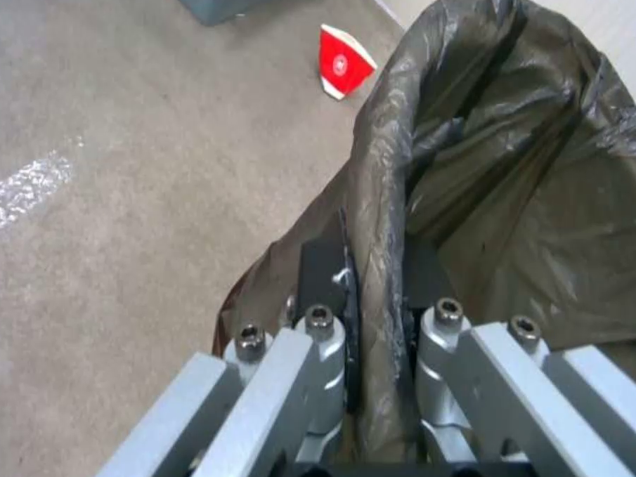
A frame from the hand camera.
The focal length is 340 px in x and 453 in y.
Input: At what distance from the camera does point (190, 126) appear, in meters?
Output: 0.625 m.
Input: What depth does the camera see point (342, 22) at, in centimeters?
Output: Maybe 110.2 cm.
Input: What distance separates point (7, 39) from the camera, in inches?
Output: I'd say 20.8 in.
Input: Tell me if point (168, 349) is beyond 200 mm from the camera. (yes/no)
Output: yes
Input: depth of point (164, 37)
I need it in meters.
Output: I'd say 0.696 m.
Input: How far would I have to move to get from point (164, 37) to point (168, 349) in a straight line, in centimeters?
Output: 49.9 cm or so.
